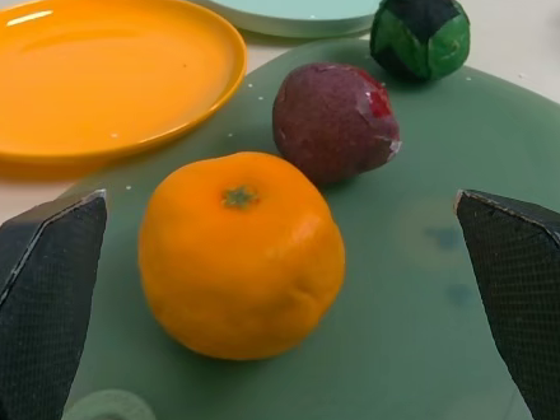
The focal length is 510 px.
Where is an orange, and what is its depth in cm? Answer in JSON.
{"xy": [239, 255], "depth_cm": 14.6}
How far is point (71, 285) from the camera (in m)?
0.08
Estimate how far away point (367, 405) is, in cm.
16.4
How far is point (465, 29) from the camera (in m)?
0.29
